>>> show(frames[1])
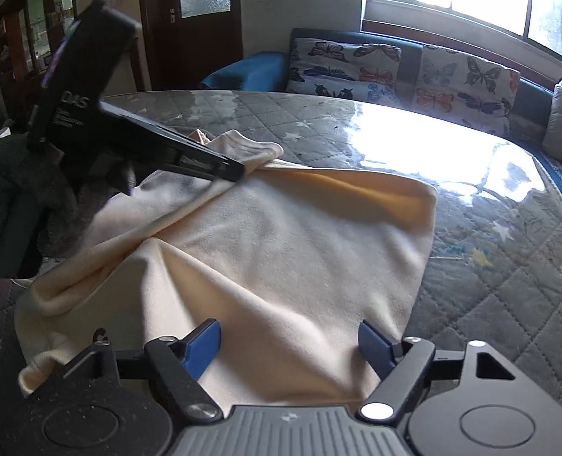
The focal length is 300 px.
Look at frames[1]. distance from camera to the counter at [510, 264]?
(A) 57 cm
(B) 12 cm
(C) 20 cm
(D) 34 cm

C

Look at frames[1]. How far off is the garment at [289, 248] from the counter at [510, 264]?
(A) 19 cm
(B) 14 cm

A

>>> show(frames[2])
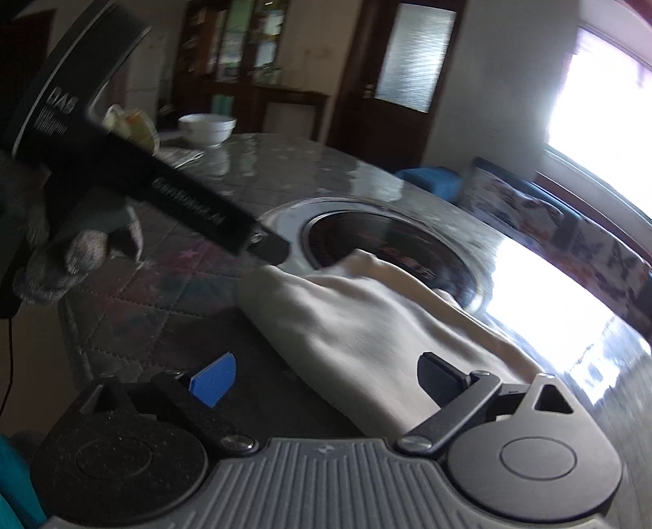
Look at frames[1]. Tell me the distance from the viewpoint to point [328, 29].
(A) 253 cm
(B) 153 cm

B

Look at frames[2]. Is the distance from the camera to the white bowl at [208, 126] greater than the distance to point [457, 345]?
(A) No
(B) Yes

B

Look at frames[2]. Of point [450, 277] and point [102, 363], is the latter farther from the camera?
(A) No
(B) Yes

A

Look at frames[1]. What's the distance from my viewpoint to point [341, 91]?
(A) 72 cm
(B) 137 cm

B

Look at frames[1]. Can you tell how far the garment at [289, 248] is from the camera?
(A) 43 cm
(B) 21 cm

B

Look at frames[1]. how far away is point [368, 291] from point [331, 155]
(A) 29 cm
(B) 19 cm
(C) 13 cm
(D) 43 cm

B

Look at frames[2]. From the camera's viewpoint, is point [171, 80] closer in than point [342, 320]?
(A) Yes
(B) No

B

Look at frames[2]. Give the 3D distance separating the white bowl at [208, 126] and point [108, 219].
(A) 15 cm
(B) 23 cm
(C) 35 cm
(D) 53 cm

D

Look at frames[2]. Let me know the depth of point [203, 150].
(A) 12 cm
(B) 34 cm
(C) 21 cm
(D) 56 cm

D

